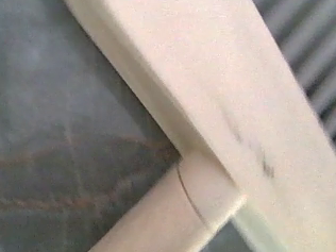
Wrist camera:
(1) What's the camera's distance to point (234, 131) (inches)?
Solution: ~4.2 in
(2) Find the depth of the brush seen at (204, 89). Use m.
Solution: ~0.100 m
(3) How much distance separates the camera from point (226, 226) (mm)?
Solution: ~135 mm
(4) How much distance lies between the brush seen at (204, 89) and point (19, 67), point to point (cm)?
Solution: ~4.4 cm
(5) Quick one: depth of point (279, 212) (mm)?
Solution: ~118 mm
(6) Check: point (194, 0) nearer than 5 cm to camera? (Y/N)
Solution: N
